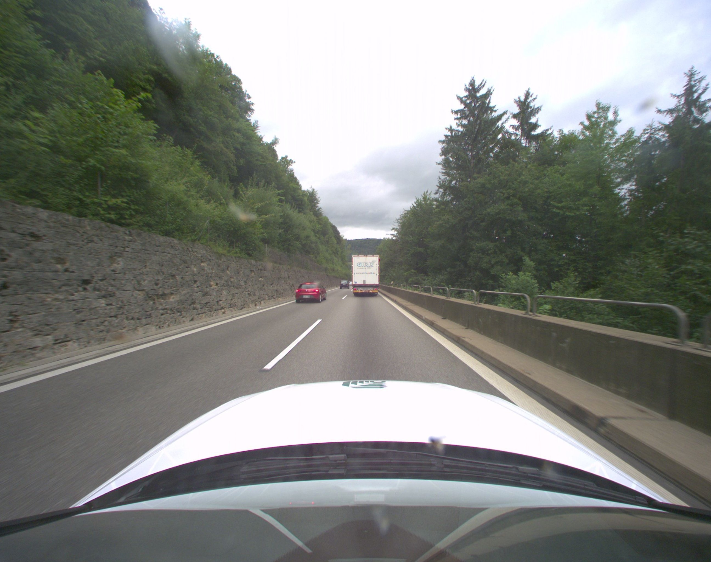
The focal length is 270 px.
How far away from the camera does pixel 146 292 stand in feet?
26.5

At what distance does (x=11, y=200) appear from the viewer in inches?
215

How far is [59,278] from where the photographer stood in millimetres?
5824

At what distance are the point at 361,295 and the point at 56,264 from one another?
22136 mm

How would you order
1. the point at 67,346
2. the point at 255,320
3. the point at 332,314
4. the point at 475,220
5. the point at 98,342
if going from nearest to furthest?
1. the point at 67,346
2. the point at 98,342
3. the point at 255,320
4. the point at 332,314
5. the point at 475,220

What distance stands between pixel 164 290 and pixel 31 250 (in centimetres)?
347

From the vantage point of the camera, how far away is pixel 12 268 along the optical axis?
5.08 m

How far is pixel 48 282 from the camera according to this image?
5605mm

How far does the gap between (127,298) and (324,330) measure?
5.47 meters

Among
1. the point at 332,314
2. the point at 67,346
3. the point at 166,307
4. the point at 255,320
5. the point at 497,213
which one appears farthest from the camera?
the point at 497,213

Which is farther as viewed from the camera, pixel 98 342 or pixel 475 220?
pixel 475 220

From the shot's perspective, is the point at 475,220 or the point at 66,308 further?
the point at 475,220

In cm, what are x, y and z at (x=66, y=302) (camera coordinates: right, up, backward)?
(-643, -51, -583)

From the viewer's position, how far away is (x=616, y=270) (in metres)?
13.5

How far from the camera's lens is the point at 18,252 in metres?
5.22

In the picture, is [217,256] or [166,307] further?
[217,256]

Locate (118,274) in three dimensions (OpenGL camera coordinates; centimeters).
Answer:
(-661, 13, -726)

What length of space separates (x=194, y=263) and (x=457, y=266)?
811 inches

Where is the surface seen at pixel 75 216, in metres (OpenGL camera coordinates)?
(-7.23, 1.56, -6.74)

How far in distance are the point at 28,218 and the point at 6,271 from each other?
1250mm

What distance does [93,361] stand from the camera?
5.16 meters

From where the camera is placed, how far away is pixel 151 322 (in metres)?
7.89

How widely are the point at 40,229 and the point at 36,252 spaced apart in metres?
0.55
